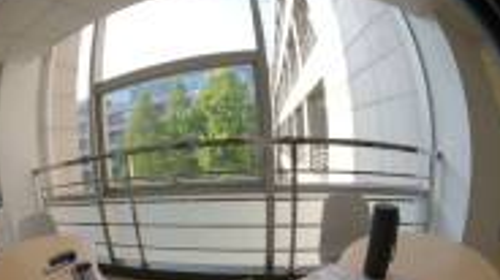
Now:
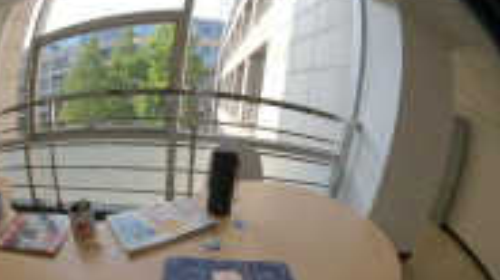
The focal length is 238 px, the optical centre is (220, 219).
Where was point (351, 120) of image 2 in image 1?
[432, 150]
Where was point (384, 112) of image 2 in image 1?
[459, 136]
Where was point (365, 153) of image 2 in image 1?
[449, 182]
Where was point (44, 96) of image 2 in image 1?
[116, 149]
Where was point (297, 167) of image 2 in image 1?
hidden
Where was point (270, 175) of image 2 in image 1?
hidden
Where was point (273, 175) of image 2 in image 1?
hidden
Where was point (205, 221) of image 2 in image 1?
out of view
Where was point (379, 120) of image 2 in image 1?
[456, 146]
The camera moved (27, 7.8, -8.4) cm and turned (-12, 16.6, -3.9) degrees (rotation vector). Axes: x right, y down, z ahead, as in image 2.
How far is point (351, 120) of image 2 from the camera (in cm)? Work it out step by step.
In image 1: (432, 150)
Lens distortion: too large to triangulate
Estimated depth ≈ 170.2 cm
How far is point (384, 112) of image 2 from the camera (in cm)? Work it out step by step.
In image 1: (459, 136)
Lens distortion: too large to triangulate
Estimated depth ≈ 135.8 cm
